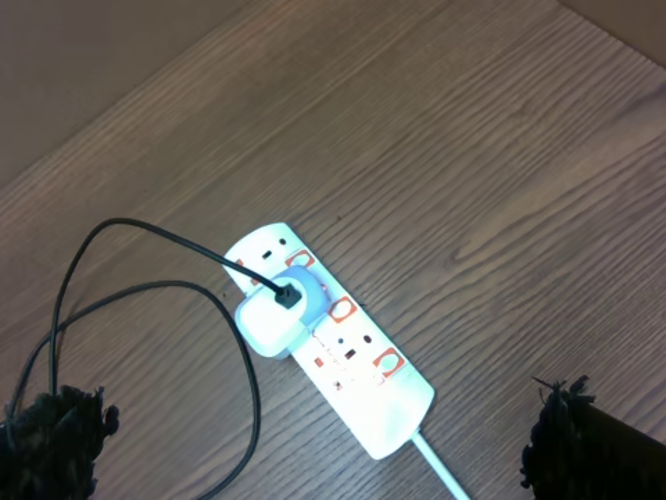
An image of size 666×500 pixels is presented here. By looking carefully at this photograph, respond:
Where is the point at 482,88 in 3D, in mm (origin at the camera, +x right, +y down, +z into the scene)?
(141, -153, 425)

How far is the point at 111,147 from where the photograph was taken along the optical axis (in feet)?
1.58

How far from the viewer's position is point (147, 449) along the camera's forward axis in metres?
0.37

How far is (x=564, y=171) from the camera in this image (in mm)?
386

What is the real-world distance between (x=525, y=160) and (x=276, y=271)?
236 millimetres

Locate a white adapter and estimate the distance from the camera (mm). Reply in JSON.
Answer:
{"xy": [265, 320], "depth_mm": 327}

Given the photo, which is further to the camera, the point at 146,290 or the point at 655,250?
the point at 146,290

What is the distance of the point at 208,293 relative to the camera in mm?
404

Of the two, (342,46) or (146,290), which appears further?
(342,46)

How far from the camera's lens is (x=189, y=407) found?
375 mm

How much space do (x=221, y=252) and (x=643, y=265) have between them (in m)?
0.35

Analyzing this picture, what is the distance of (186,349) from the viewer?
0.39 m

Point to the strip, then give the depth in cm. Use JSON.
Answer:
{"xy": [335, 340], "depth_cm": 34.5}

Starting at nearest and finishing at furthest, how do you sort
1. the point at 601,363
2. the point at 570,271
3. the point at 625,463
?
the point at 625,463 → the point at 601,363 → the point at 570,271

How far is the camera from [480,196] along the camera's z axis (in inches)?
15.42

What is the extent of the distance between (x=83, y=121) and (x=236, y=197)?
218 millimetres

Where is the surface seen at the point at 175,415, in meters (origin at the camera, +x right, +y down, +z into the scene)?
(-0.132, 0.139, 0.374)

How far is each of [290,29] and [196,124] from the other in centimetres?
14.8

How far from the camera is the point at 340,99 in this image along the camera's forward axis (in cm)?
45.0

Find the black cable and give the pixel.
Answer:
[147,286]
